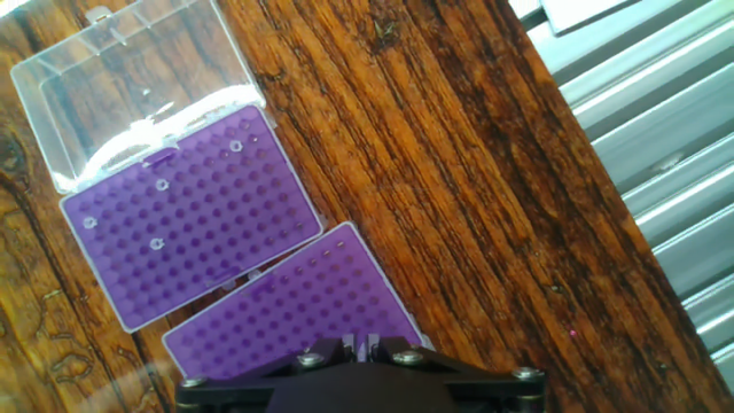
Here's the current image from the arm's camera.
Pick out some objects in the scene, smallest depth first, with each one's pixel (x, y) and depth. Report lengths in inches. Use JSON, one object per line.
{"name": "purple pipette tip rack", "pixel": [174, 226], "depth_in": 11.5}
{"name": "purple pipette tip rack", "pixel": [333, 287], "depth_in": 11.5}
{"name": "clear plastic box lid", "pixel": [145, 76], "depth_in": 13.1}

